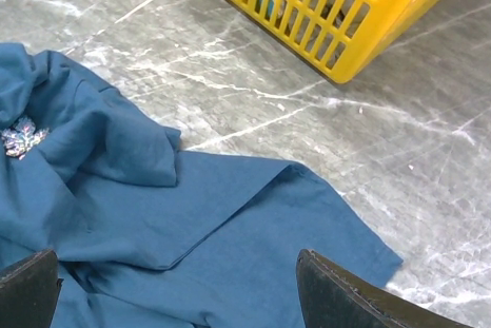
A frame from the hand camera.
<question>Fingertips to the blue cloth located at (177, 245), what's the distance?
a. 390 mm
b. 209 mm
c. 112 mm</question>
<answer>b</answer>
